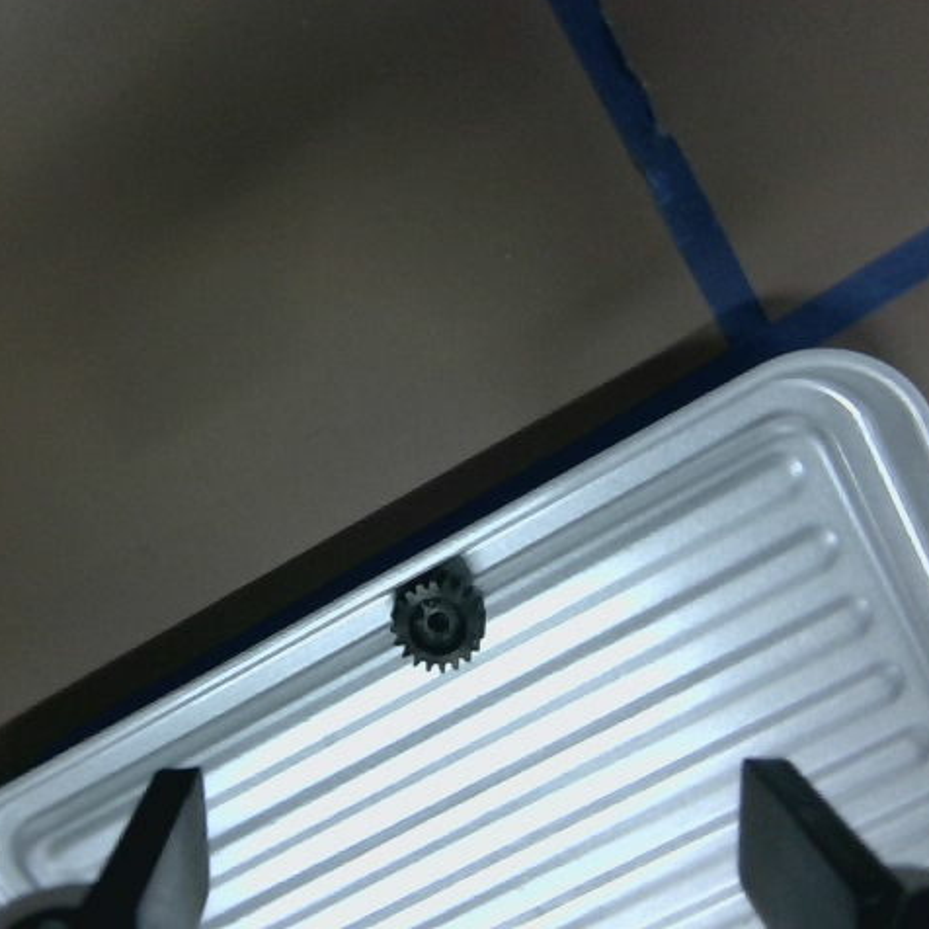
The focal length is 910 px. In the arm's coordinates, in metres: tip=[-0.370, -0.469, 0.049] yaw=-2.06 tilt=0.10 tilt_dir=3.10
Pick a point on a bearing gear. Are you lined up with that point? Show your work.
Bearing gear: pixel (438, 615)
Going straight down, the gripper lands at: (443, 671)
Offset right in the picture ≈ -0.002 m
Offset up in the picture ≈ 0.012 m
Picture right, in the arm's axes = (cos(yaw), sin(yaw)) = (cos(-2.06), sin(-2.06)) = (-0.470, -0.883)
Picture up, in the arm's axes = (-sin(yaw), cos(yaw)) = (0.883, -0.470)
Move = offset right * picture right + offset up * picture up = -0.002 * (-0.470, -0.883) + 0.012 * (0.883, -0.470) = (0.012, -0.004) m
Target = tip + move = (-0.370, -0.469) + (0.012, -0.004) = (-0.358, -0.473) m
Distance to move = sqrt(0.012^2 + (-0.004)^2) = 0.013 m
Lined up (within 0.02 m)? 0.013 < 0.02, so yes
